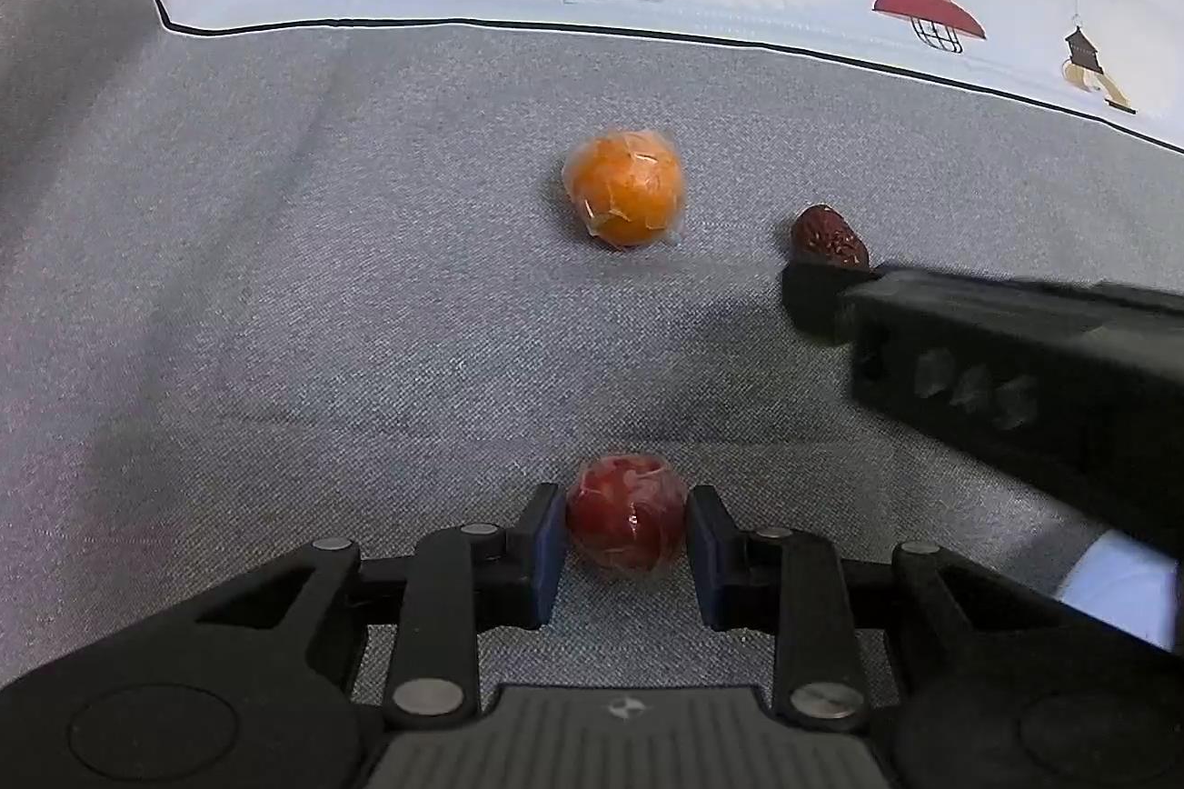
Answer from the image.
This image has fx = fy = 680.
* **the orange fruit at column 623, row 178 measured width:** 1.5 inches
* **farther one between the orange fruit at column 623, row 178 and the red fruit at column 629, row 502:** the orange fruit
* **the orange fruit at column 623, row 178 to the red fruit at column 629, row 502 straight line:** 4.3 inches
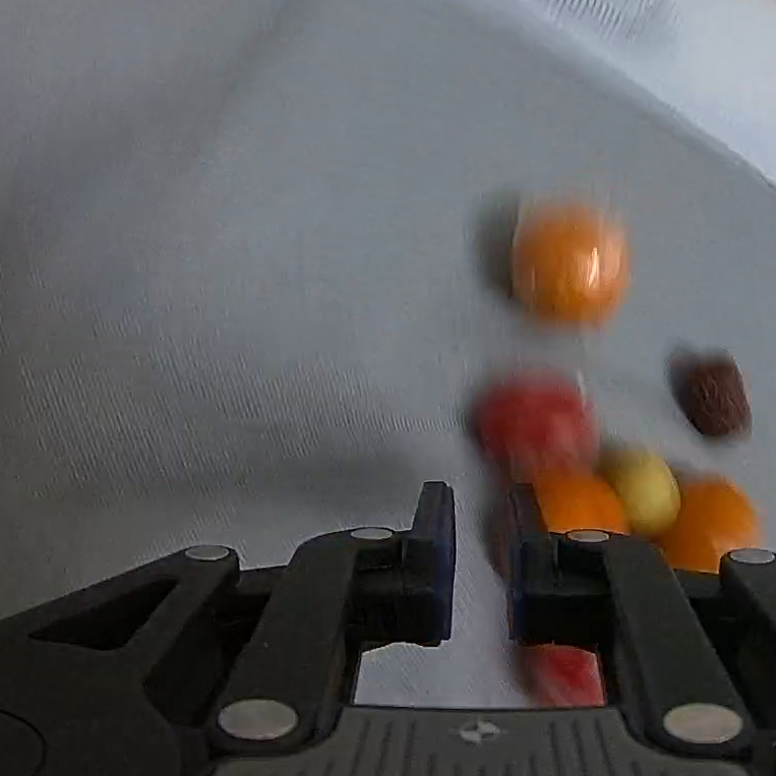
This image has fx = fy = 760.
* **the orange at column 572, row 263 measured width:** 1.5 inches
